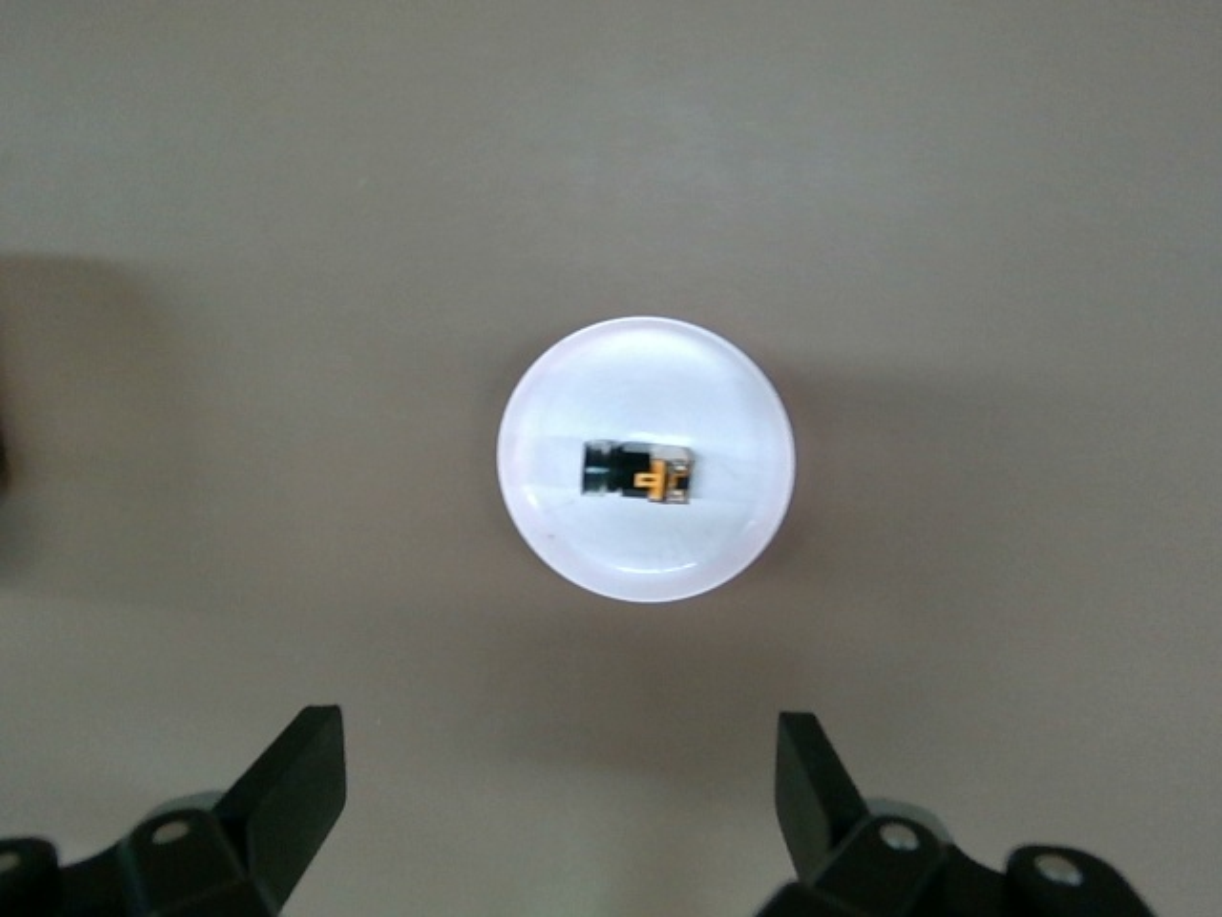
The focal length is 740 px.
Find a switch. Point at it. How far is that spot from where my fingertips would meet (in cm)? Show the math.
Where the fingertips would meet: at (567, 730), depth ≈ 16.4 cm
Switch: at (638, 469), depth ≈ 44.6 cm
Ahead = object depth - fingertip depth = 44.6 - 16.4 = 28.2 cm
Right of the fingertips ≈ 2.5 cm
Down from the fingertips ≈ -5.5 cm
Straight-line distance = sqrt(ahead^2 + right^2 + down^2) = sqrt(28.2^2 + 2.5^2 + (-5.5)^2) = 28.8 cm
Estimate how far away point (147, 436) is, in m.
0.525
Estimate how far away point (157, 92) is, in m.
0.460
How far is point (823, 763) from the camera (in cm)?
12.5
